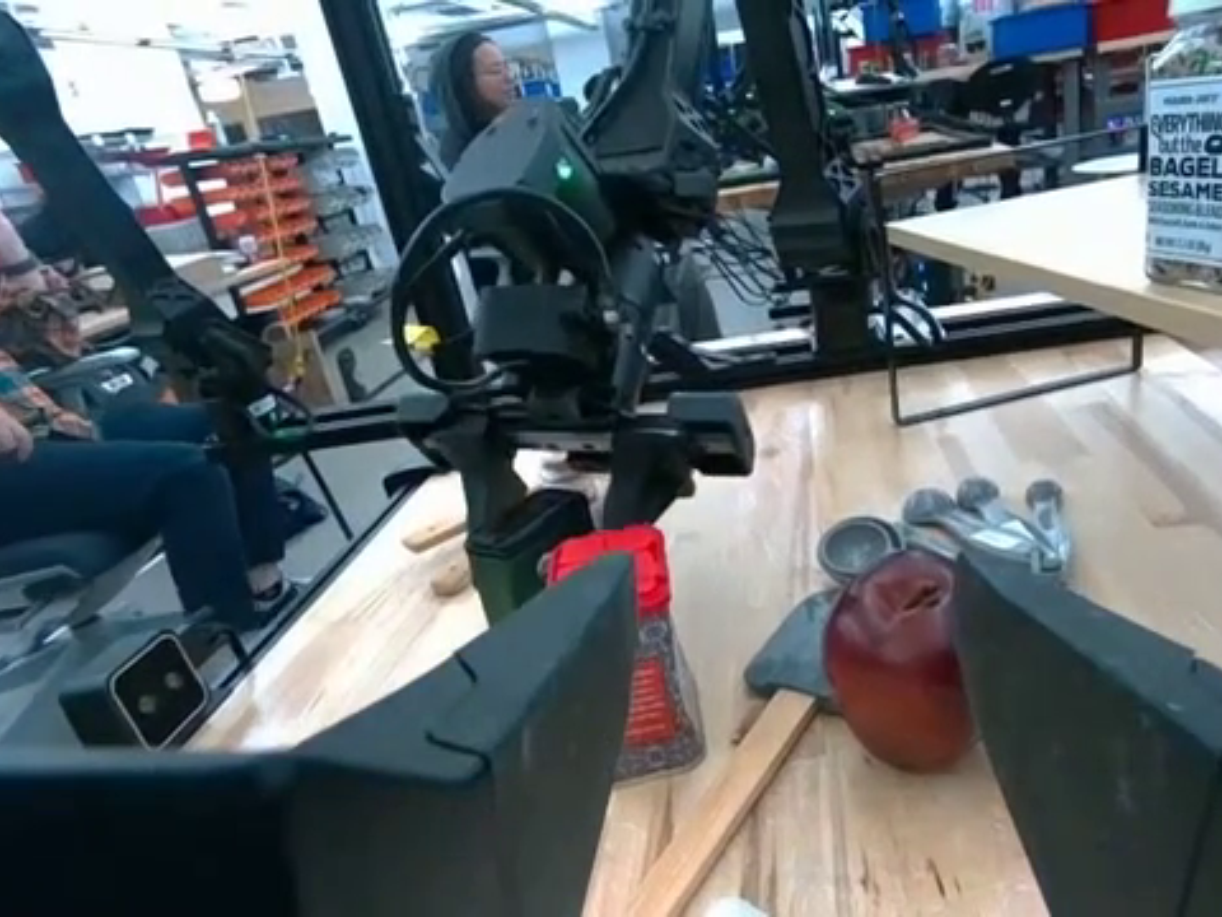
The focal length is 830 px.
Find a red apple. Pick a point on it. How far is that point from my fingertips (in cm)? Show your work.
Where the fingertips would meet: pixel (805, 602), depth ~ 10.9 cm
Red apple: pixel (887, 640), depth ~ 27.8 cm
Ahead = object depth - fingertip depth = 27.8 - 10.9 = 16.9 cm
Right of the fingertips ~ 4.4 cm
Down from the fingertips ~ 4.2 cm
Total distance = sqrt(ahead**2 + right**2 + down**2) = sqrt(16.9**2 + 4.4**2 + 4.2**2) = 18.0 cm
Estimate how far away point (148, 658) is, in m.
0.394
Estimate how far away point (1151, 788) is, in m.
0.066
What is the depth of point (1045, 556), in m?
0.391
